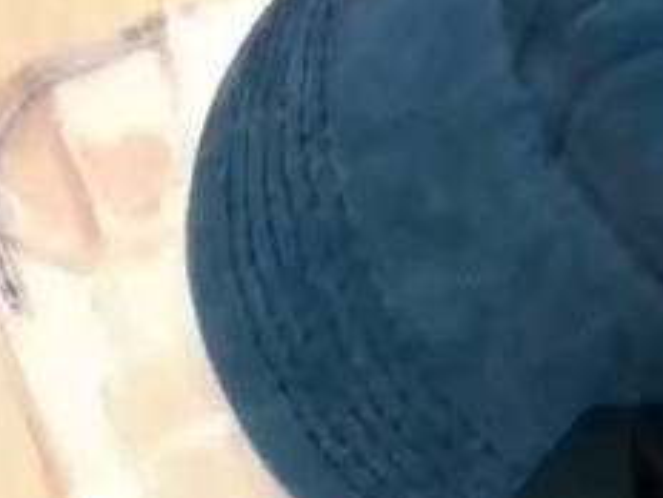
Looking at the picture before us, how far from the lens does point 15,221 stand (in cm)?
16.6

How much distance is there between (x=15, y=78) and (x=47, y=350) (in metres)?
0.047

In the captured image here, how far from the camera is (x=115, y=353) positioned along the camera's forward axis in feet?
0.526

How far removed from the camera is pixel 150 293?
0.162 m

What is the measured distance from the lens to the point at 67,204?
0.167 m

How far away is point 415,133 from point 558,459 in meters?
0.041

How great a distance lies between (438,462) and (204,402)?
0.053 metres

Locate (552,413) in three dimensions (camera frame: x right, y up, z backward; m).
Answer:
(0.025, -0.019, -0.102)

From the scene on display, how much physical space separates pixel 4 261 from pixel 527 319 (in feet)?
0.322

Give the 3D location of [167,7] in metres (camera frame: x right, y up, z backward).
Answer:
(-0.028, 0.043, -0.175)

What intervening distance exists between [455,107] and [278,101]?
0.102ft

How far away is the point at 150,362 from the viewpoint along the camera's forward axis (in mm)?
160

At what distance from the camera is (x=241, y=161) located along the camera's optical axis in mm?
130

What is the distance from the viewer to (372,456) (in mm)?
123

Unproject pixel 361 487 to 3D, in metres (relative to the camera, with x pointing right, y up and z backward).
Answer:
(0.004, -0.033, -0.128)

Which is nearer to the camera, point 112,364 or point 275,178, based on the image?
point 275,178

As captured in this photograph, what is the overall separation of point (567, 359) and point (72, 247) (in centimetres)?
9.5

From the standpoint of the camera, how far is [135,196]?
0.546ft

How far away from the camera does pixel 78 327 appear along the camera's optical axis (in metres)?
0.162

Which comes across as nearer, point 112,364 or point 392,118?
point 392,118
